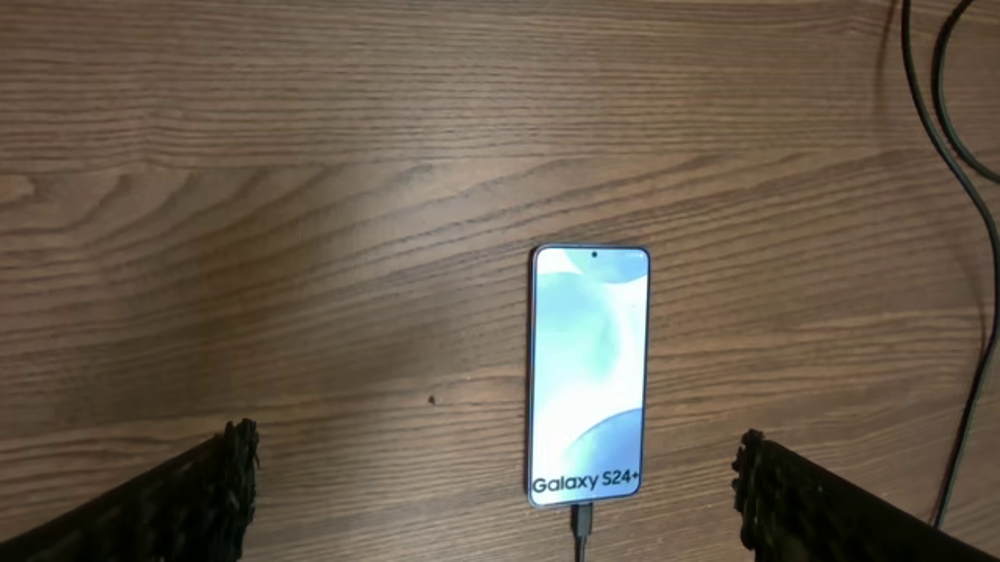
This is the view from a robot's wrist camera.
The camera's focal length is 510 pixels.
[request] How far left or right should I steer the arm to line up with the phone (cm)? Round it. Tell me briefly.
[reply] Just about 5 cm right.
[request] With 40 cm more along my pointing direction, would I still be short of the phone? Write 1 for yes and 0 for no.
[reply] 0
